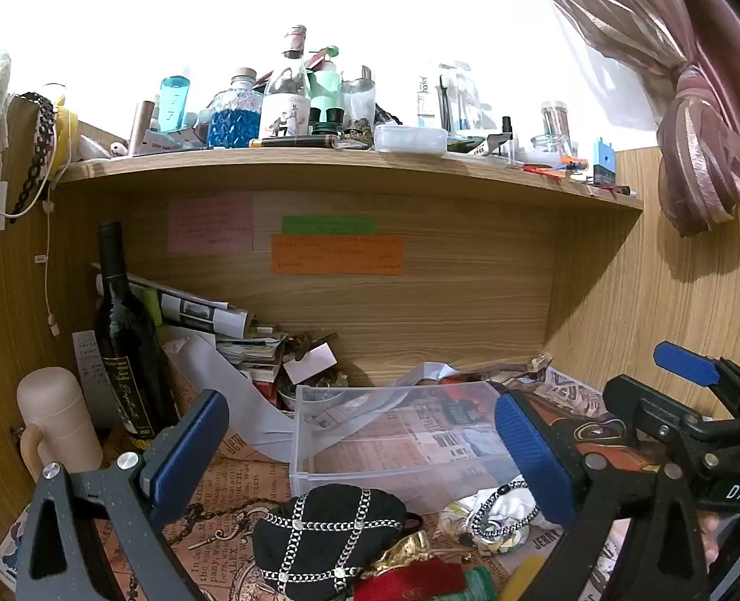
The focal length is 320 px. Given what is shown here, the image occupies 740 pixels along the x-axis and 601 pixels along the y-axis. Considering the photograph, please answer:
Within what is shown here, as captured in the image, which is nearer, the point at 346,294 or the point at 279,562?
the point at 279,562

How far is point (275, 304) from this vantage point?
1.623 feet

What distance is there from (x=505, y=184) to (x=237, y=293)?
1.349 feet

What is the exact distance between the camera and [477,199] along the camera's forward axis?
1.582 feet

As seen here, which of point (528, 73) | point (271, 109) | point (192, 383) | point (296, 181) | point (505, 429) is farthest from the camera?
point (528, 73)

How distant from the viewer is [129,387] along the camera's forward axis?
0.803ft

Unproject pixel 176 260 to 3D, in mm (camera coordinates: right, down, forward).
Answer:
(-311, -65, 446)

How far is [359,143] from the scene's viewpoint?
0.898 ft

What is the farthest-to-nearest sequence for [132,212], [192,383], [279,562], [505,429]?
[132,212]
[192,383]
[279,562]
[505,429]

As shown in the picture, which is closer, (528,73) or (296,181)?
(296,181)

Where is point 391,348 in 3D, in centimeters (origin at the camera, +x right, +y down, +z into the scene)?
(3.7, 8.1, 54.5)

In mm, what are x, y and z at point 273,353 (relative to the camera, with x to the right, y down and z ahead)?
(-122, 66, 388)

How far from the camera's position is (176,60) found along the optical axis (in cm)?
37.6

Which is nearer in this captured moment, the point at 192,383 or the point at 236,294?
the point at 192,383

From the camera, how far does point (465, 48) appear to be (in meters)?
0.457

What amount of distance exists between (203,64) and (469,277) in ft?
2.021

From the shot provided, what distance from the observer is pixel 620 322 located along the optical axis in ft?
1.296

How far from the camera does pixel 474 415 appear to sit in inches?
17.61

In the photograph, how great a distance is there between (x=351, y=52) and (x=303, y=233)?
338mm

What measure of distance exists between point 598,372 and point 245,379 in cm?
55.5

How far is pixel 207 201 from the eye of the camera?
43.7cm

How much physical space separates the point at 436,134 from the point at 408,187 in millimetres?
143

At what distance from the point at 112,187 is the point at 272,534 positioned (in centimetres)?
42.1
